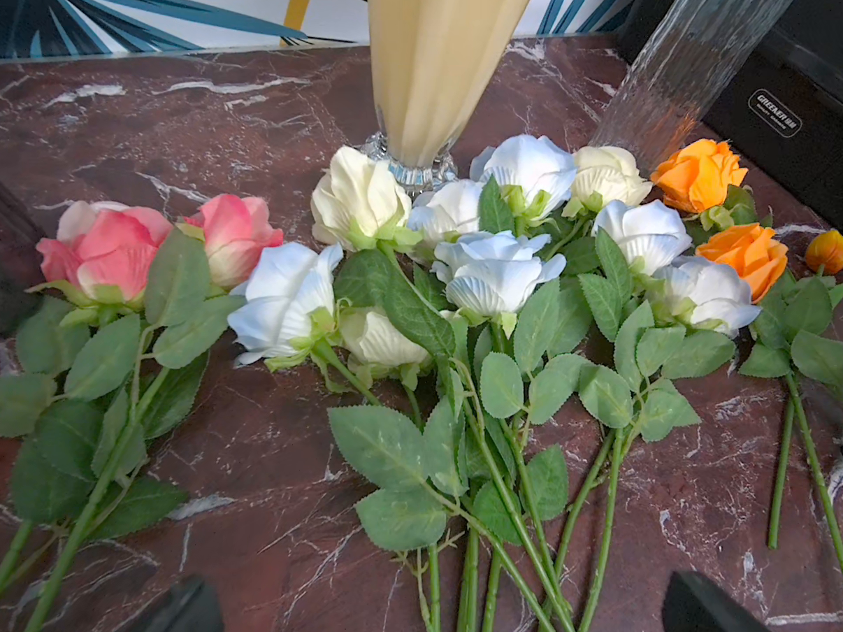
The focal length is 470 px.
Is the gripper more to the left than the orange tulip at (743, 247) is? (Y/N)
Y.

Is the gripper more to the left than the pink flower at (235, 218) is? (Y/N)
N.

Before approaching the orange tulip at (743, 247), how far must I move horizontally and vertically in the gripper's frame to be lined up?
Right 24.6cm; down 3.2cm.

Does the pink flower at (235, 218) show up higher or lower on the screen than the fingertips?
Higher.

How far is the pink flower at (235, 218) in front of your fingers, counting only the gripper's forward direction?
23.5cm.

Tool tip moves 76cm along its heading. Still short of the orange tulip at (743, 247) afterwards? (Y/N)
N.

